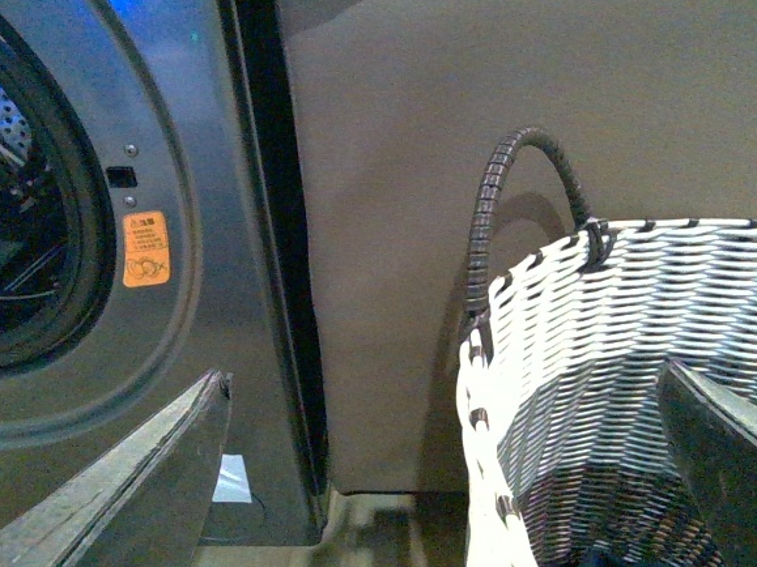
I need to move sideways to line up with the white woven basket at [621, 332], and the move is 0.142 metres to the right.
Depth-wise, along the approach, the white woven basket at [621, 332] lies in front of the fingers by 0.189 metres.
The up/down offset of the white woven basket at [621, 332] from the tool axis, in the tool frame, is 0.137 metres down.
